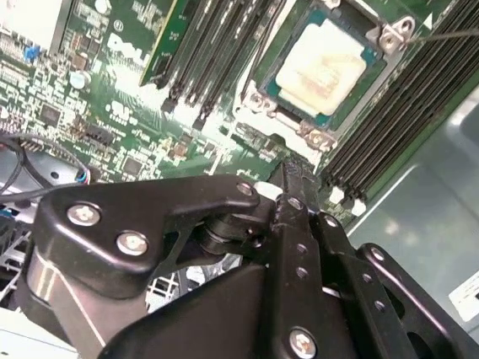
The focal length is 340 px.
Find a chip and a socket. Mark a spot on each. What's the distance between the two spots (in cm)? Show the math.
Chip: at (324, 72), depth: about 19.5 cm
Socket: at (358, 97), depth: about 21.2 cm
Gap in the image plane: about 2.7 cm
Depth gap = 21.2 - 19.5 = 1.7 cm
Total distance = sqrt(gap in the image plane^2 + depth gap^2) = sqrt(2.7^2 + 1.7^2) = 3.2 cm
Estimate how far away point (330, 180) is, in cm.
23.0
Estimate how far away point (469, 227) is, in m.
0.17
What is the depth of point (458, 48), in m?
0.20
